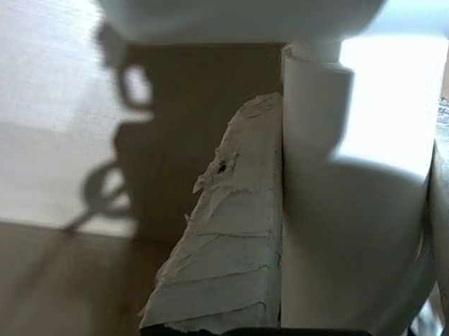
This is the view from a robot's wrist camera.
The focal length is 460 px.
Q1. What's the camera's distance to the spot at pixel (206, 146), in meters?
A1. That's 0.268m.

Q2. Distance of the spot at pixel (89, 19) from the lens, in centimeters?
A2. Depth: 24.2cm.

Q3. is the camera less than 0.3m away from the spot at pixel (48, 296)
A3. Yes

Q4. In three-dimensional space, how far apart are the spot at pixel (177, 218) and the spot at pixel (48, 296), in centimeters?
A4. The distance is about 8.5cm.

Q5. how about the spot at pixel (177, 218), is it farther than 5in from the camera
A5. Yes

